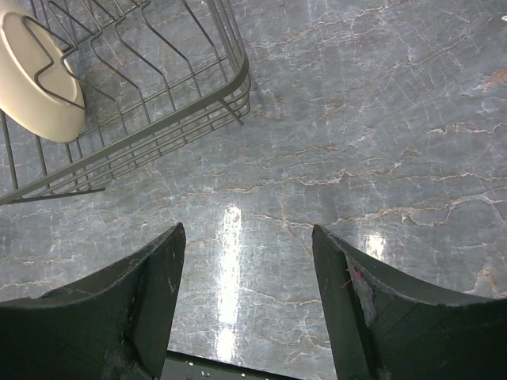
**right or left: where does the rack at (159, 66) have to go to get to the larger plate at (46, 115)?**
Left

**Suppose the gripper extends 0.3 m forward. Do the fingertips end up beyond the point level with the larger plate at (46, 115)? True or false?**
True

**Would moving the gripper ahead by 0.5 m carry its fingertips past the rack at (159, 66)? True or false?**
True

